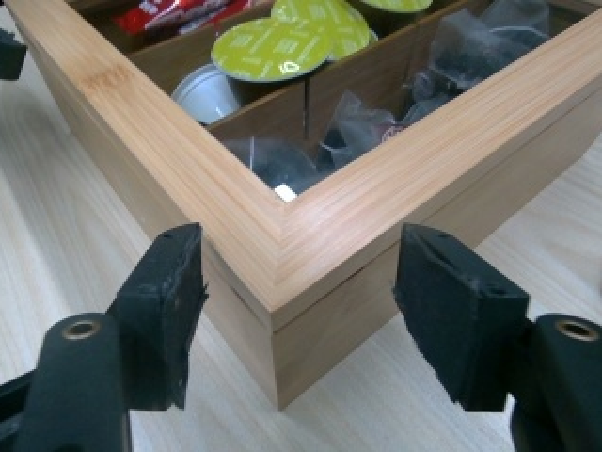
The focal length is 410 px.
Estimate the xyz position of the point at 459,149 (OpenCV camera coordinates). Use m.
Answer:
(0.048, -0.023, 0.128)

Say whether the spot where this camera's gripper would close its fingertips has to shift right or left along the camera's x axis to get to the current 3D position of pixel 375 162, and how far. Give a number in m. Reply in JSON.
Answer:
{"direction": "right", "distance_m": 0.023}

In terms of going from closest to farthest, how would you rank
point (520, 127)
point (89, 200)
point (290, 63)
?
point (520, 127)
point (290, 63)
point (89, 200)

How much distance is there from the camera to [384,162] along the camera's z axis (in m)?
0.122

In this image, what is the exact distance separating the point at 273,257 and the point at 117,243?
0.460 feet

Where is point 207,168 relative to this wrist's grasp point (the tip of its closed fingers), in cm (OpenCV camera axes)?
(-2.6, -2.3, 0.7)

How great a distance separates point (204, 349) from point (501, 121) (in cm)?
14.3

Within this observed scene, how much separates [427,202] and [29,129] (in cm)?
27.5

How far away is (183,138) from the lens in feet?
0.419

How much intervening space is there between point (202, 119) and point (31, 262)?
0.116 metres

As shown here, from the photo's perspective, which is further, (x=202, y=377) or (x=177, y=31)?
(x=177, y=31)

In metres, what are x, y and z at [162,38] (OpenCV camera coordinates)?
(-0.074, -0.101, 0.213)

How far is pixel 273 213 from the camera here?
11.0 centimetres

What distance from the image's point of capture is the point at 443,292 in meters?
0.077

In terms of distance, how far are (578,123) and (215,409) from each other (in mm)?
197

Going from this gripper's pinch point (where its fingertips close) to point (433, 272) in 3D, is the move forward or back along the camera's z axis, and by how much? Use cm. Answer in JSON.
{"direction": "back", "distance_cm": 3.3}

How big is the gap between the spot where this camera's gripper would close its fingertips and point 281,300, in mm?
21

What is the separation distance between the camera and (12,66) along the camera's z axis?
186 mm

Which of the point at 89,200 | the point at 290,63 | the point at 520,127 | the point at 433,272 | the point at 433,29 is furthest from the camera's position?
the point at 89,200

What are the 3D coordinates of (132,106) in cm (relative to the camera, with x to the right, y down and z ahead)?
(-5.9, -4.2, 13.7)

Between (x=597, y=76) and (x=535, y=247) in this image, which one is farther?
(x=535, y=247)

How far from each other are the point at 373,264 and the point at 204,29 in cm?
15.7

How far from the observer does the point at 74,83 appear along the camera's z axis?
147 millimetres

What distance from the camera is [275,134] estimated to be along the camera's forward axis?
17.5 cm

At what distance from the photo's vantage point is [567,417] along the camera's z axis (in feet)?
0.178

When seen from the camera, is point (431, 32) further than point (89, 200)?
No

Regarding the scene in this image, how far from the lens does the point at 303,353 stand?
0.428ft
